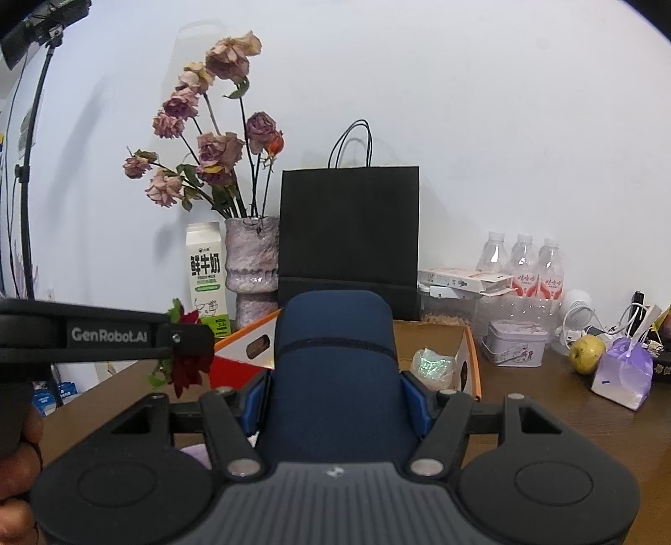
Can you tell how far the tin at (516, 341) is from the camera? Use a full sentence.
The tin at (516, 341) appears at a camera distance of 0.46 m.
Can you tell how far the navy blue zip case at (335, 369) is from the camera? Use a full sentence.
The navy blue zip case at (335, 369) appears at a camera distance of 0.12 m.
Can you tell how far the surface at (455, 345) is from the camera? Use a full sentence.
The surface at (455, 345) appears at a camera distance of 0.48 m.
